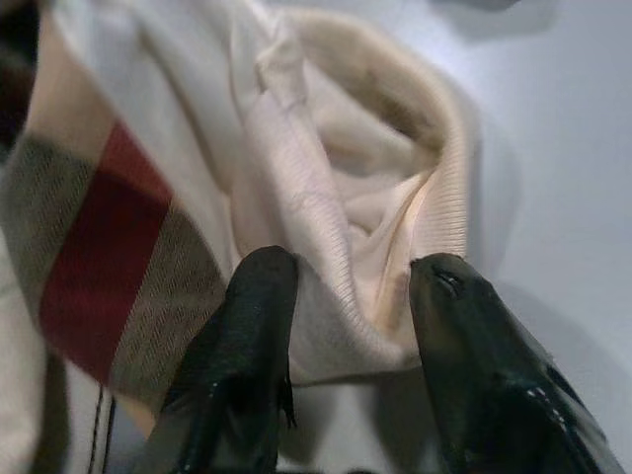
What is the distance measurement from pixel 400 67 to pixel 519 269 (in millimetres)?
73

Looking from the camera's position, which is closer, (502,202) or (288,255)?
(288,255)

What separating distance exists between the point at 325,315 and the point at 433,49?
10.9 centimetres

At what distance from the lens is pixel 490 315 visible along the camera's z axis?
7.0cm

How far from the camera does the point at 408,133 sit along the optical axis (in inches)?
5.23

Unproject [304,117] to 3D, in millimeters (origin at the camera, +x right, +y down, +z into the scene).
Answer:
(-4, -35, 114)

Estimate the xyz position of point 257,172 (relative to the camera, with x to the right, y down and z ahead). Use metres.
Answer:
(-0.017, -0.018, 0.112)

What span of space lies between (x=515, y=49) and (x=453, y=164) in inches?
2.29

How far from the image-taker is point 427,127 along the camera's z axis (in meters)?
0.128

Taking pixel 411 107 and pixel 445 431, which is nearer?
pixel 445 431

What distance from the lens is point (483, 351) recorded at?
0.214 feet

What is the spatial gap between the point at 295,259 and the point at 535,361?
50 millimetres

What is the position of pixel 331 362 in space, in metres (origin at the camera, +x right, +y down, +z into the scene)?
(0.003, 0.033, 0.106)

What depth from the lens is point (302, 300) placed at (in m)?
0.099

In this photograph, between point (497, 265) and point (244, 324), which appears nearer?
point (244, 324)

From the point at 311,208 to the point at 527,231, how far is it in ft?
0.237

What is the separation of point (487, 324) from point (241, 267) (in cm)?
4.9

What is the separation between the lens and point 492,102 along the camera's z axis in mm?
136

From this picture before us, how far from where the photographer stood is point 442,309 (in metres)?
0.077

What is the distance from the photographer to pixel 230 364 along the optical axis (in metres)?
0.061

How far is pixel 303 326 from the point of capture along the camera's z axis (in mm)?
103
